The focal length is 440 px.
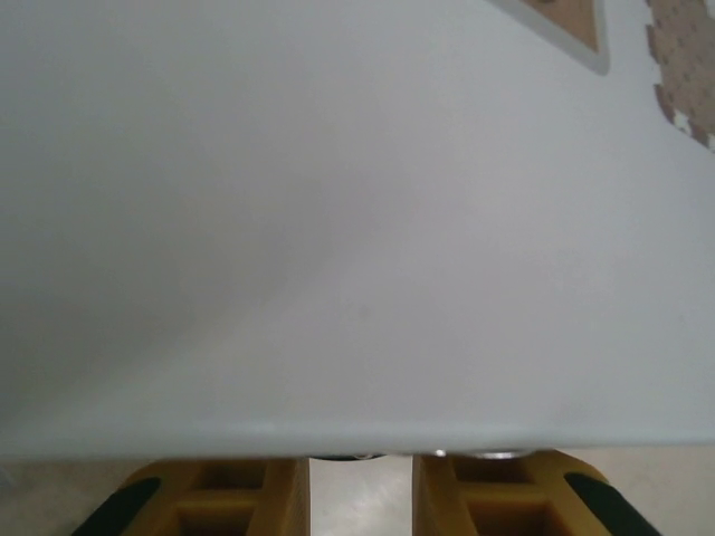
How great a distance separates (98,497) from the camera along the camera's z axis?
3.72 inches

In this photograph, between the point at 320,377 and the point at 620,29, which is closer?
the point at 320,377

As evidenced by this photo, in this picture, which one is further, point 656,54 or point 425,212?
point 656,54

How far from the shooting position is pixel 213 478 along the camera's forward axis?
6.6 cm

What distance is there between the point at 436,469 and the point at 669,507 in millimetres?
231

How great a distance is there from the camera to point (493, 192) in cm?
4.6

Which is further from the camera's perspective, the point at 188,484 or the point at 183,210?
the point at 188,484

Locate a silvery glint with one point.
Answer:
(441, 452)

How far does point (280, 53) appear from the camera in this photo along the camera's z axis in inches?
1.53

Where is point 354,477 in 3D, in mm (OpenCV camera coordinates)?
(1, 63, 129)

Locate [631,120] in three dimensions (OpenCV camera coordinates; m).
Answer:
(0.039, -0.020, 0.060)

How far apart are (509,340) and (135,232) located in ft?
0.112

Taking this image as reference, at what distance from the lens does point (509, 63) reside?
5.2 centimetres

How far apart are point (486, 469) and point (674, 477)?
228 millimetres

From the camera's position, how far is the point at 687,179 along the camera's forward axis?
0.062 m

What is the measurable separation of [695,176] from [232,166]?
2.63 inches

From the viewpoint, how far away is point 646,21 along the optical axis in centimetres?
6.8

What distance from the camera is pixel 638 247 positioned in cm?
5.4
